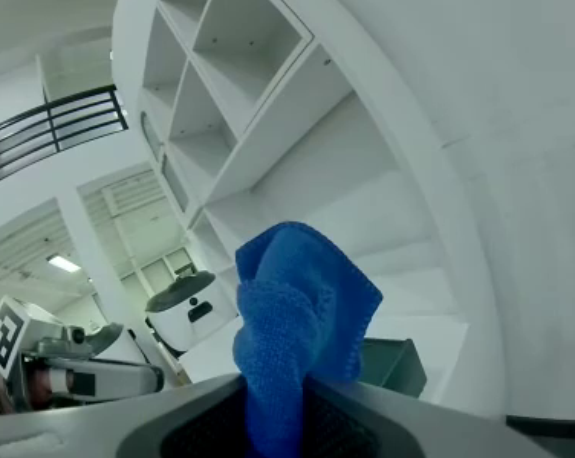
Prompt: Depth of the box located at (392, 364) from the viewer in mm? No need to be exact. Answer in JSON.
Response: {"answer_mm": 235}

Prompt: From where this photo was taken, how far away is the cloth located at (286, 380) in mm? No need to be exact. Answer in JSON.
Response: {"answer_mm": 76}

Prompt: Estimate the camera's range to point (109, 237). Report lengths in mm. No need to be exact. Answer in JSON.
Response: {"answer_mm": 2940}

